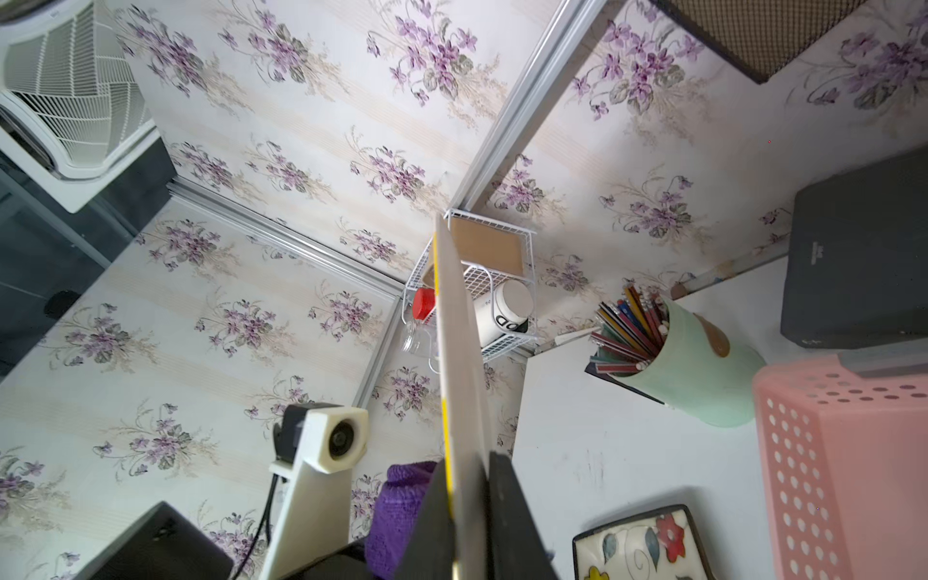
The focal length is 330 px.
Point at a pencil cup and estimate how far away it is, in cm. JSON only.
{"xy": [703, 367], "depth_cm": 34.8}
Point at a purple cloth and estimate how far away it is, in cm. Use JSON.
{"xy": [401, 496], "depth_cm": 14.2}
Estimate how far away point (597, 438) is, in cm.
57.3
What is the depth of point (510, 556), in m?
0.061
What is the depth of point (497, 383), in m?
0.890
